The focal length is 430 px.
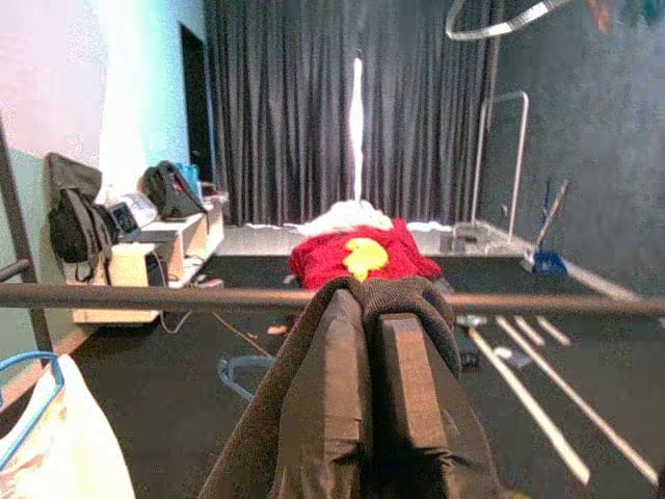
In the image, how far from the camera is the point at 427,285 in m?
0.102

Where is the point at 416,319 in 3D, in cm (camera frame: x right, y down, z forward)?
(1.5, 1.3, 7.9)

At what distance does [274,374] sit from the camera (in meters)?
0.103

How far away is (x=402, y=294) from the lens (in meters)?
0.088

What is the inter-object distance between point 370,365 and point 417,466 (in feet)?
0.065

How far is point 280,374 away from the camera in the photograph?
0.330 feet

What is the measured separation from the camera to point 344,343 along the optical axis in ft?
0.241

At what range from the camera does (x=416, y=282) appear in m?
0.097

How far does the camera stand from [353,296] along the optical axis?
94mm

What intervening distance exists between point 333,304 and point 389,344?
0.019 m

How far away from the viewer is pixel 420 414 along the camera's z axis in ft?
0.205

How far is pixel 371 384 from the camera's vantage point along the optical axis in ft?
0.234

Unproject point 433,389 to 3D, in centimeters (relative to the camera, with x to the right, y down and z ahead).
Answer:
(1.5, 2.2, 6.6)

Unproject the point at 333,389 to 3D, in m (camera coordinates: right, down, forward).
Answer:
(0.000, 0.021, 0.065)

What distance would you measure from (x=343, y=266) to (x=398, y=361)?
58.03 inches
